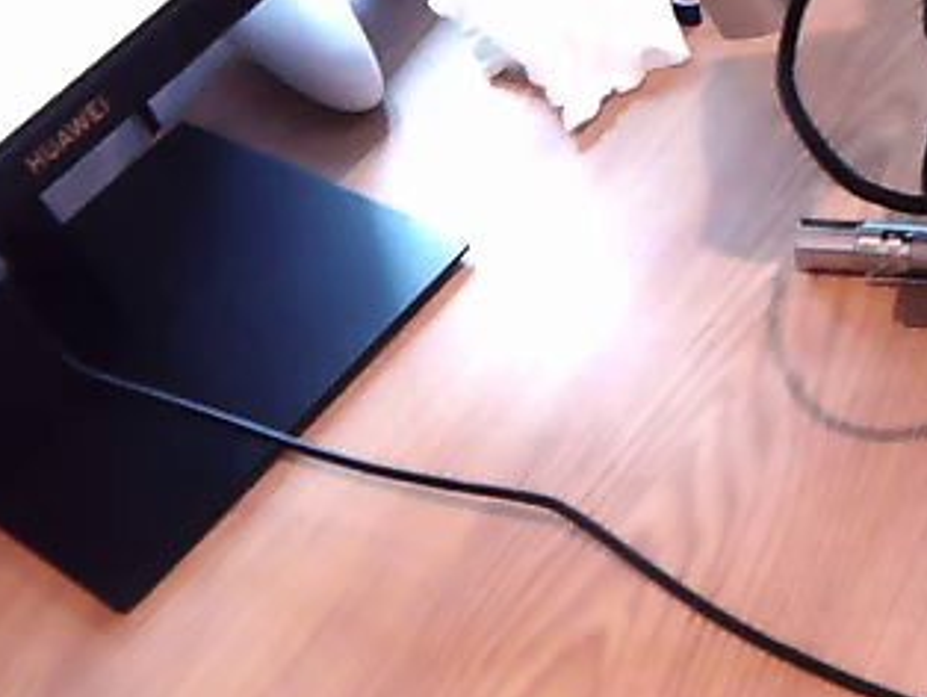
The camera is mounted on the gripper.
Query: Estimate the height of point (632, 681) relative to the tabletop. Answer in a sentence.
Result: Its height is 0.0 cm.
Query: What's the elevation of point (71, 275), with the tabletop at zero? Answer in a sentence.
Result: Its height is 1.7 cm.
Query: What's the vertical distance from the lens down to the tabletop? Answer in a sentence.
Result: It's 33.2 cm up.
